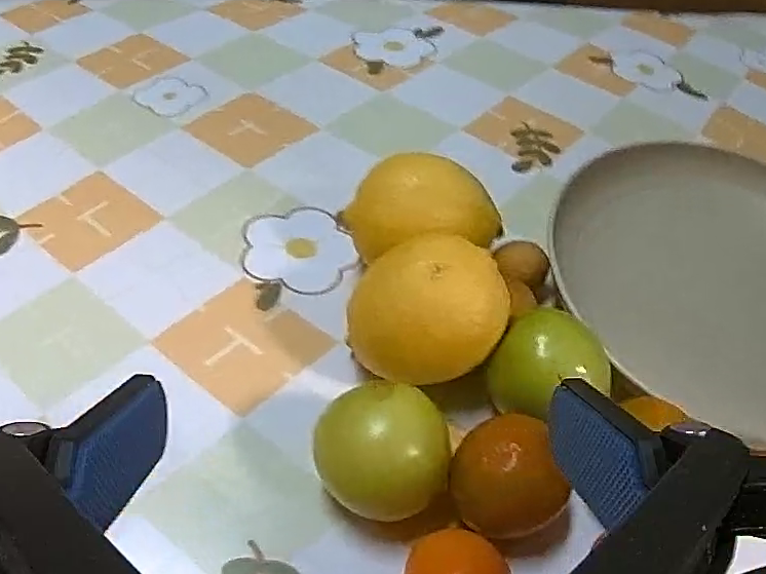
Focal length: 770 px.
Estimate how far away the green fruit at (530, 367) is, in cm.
28.9
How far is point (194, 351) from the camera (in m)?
0.307
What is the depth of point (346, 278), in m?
0.344
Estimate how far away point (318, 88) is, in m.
0.460
